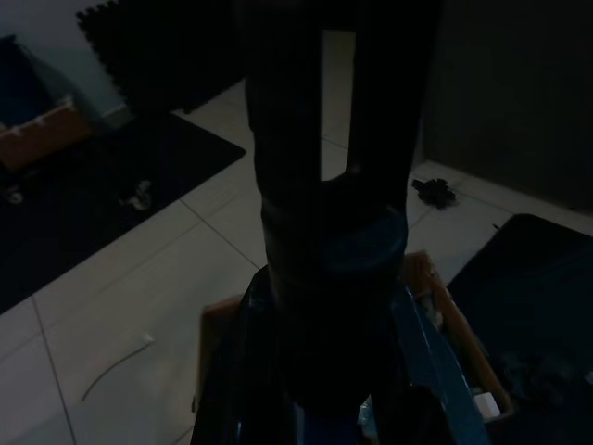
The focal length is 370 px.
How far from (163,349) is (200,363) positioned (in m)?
0.270

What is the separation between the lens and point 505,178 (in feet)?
2.992

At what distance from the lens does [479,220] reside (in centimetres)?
87.5

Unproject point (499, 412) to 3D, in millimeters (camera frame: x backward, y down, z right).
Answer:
(-457, 239, 260)

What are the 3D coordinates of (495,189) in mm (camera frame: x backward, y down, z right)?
(-926, -86, 512)

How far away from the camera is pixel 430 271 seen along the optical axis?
614mm

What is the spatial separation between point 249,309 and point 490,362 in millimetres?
677

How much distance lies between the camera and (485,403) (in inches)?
17.83

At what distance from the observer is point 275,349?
0.070 meters

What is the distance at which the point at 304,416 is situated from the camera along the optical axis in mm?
75

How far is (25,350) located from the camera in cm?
96.1

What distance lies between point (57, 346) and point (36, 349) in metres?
0.066

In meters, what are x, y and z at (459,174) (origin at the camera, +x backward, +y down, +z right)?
(-0.994, -0.133, 0.449)

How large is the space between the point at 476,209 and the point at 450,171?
0.161 m

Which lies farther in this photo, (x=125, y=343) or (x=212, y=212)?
(x=212, y=212)

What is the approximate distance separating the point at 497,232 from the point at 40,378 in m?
1.147

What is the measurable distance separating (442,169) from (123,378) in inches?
38.15

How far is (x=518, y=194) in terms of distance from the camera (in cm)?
89.7

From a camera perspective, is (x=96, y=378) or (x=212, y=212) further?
(x=212, y=212)

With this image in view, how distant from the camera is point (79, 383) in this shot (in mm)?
851
